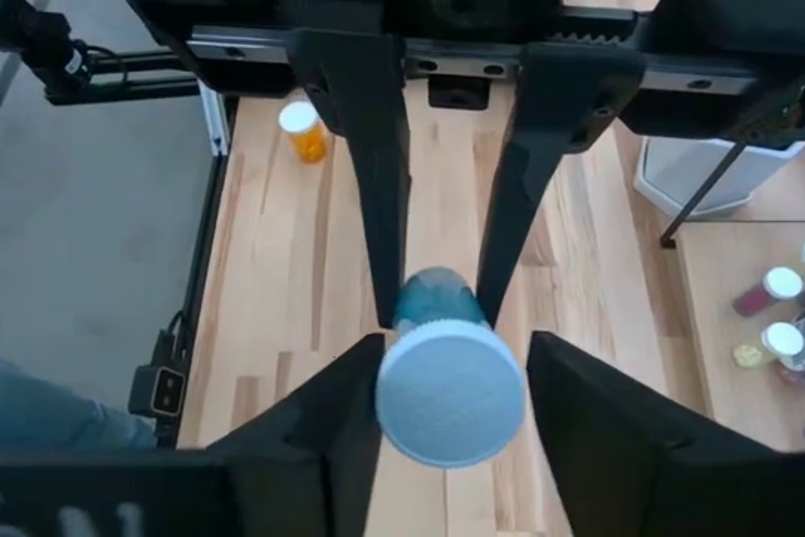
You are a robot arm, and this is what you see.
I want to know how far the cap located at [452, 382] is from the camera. 8.5 centimeters
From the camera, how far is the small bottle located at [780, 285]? 39.6 centimeters
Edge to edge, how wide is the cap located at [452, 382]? 2.6 centimeters
